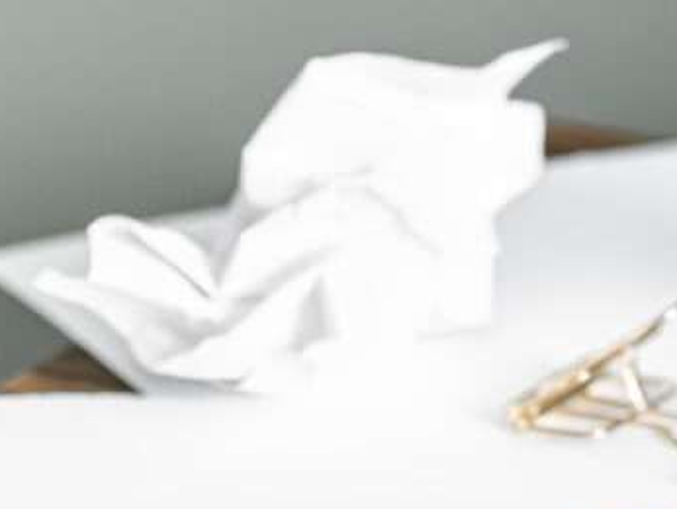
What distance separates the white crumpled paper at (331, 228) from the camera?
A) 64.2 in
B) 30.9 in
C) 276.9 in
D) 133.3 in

B

